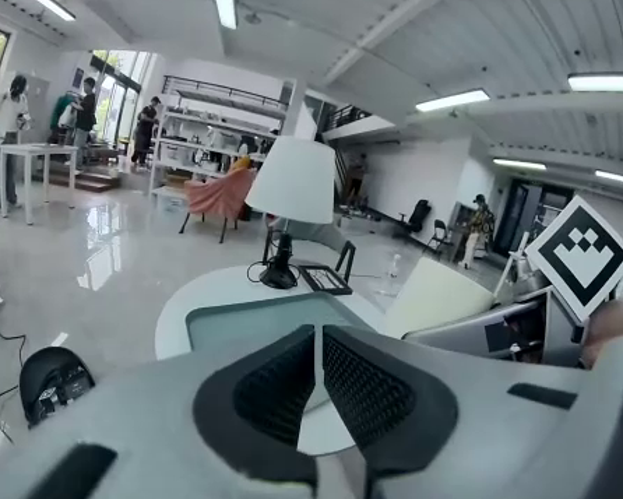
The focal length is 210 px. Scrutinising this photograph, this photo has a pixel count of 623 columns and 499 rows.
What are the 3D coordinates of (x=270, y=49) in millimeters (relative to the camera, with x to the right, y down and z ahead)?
(-702, -3178, 2494)

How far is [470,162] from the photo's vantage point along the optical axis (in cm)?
374.6

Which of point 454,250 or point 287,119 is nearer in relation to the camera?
point 287,119

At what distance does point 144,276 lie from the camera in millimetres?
1387

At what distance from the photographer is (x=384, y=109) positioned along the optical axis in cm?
363.6

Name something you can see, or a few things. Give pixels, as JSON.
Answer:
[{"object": "cup", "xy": [444, 295]}]

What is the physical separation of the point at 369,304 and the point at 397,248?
390.8 centimetres

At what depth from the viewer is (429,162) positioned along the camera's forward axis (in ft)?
14.449

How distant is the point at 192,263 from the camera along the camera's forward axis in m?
1.744

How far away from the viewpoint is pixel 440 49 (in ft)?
5.198

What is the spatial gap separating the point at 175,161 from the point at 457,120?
203.94 inches

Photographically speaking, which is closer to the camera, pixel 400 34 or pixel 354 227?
pixel 400 34

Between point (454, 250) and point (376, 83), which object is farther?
point (454, 250)

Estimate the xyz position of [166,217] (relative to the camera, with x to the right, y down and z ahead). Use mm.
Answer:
(-1906, -383, 2464)

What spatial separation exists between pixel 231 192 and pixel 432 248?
14.186ft

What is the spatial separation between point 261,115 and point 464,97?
10.404 feet

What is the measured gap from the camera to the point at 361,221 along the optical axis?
4564mm

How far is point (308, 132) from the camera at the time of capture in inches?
204.40
